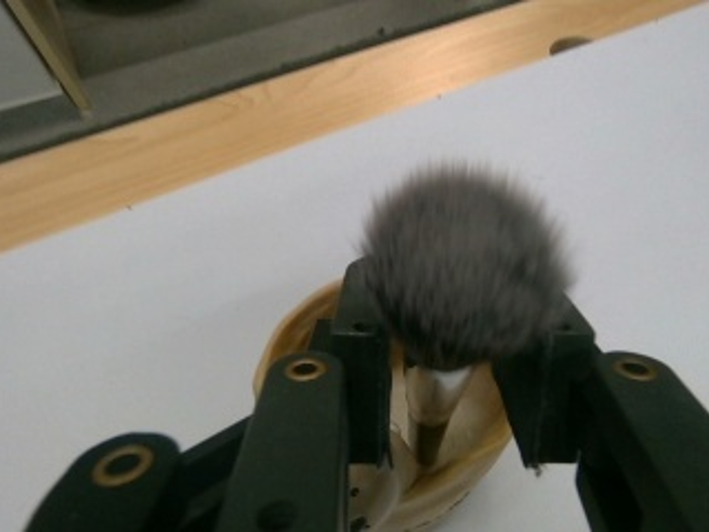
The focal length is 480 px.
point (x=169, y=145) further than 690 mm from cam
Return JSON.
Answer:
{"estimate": false}
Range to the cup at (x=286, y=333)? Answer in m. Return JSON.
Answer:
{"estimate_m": 0.133}
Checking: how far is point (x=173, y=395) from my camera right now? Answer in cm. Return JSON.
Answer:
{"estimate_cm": 21.4}
